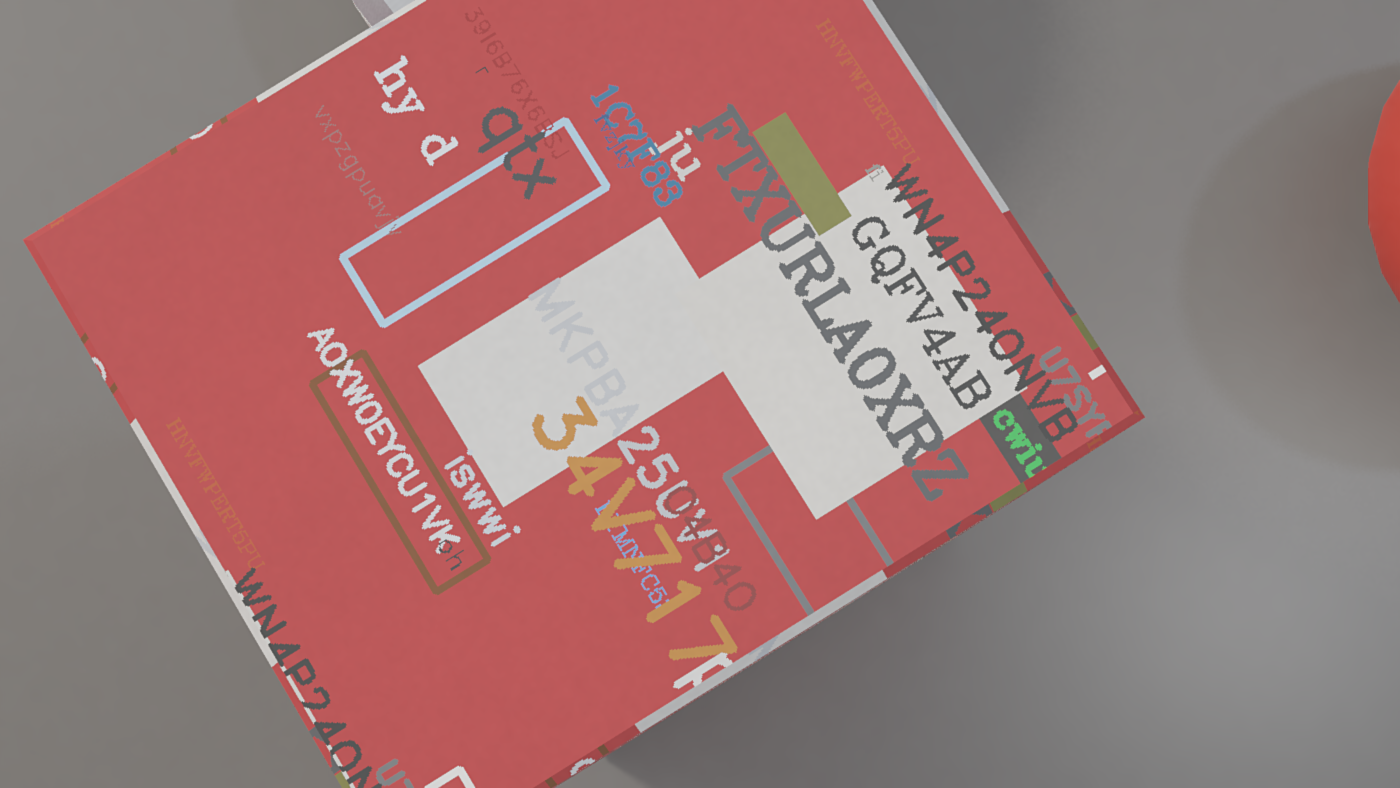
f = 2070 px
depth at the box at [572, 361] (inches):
7
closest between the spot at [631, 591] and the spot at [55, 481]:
spot at [631, 591]
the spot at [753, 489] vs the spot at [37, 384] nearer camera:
spot at [753, 489]
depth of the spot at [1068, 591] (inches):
14
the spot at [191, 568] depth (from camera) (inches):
14
